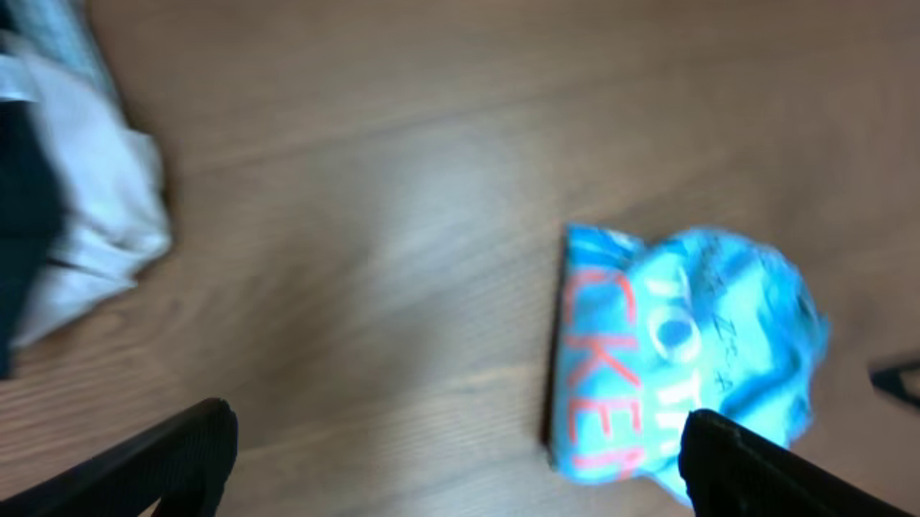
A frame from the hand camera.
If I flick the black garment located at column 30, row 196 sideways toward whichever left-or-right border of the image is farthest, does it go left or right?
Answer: Right
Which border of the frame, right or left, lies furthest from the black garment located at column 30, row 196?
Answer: Right
